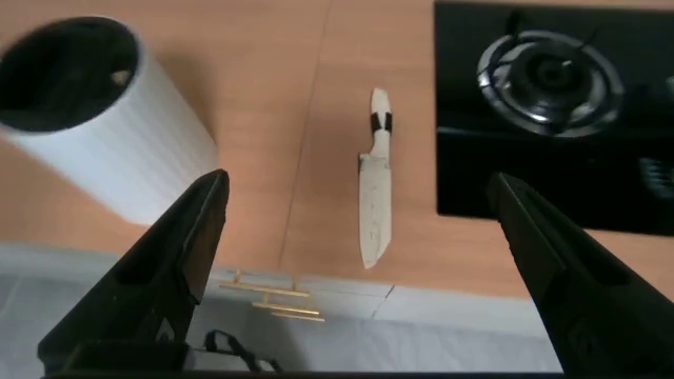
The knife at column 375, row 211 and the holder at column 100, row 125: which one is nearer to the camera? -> holder
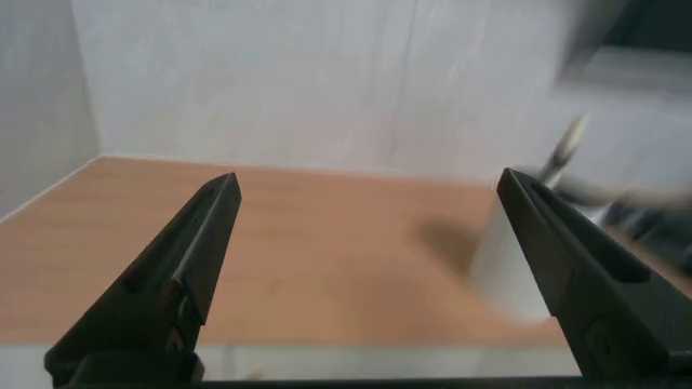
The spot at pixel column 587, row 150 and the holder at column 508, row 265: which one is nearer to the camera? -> holder at column 508, row 265
